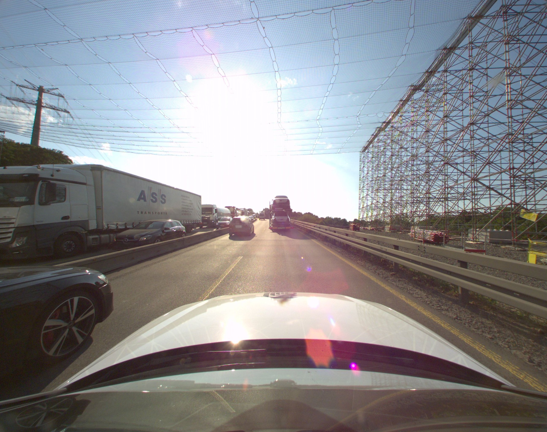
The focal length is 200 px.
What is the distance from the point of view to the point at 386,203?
29.6m

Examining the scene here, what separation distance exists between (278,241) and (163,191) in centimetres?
949

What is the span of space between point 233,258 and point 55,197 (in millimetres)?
6737

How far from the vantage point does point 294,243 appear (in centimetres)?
1151

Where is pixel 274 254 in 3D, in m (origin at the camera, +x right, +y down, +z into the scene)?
(-0.11, 1.59, 8.39)

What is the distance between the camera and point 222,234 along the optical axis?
1784cm

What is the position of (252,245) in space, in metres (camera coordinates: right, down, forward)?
(-1.37, 1.64, 11.14)

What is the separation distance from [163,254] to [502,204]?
18475mm

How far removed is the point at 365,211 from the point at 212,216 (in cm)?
3000

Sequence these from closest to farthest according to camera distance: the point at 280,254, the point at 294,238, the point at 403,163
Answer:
the point at 280,254 < the point at 294,238 < the point at 403,163

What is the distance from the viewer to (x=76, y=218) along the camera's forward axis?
8469 millimetres

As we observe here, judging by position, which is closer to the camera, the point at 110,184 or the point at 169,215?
the point at 110,184

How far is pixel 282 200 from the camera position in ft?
66.5

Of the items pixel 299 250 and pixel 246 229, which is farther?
pixel 246 229

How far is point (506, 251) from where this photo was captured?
1013cm

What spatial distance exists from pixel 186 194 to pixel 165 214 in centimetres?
429

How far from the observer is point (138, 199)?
1232 cm

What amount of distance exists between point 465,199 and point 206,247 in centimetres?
2283

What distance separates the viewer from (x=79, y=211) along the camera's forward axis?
8.61 m

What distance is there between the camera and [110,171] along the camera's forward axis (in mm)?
10220

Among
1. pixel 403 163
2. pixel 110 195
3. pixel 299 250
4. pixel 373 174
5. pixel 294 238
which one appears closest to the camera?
pixel 299 250

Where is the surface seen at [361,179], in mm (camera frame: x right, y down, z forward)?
(17442, -7199, 42366)

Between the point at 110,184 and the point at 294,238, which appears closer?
the point at 110,184
